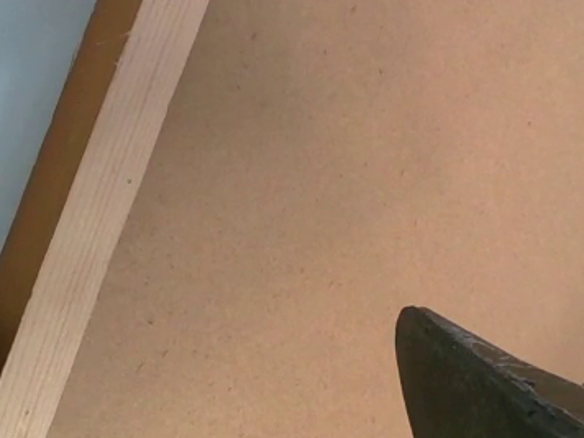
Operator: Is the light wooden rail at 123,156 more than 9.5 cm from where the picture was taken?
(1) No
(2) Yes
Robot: 2
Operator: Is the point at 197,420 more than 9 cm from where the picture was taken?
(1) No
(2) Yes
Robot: 2
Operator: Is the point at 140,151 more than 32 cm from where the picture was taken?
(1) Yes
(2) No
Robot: 2
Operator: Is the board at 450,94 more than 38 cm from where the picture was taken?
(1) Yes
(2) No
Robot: 2
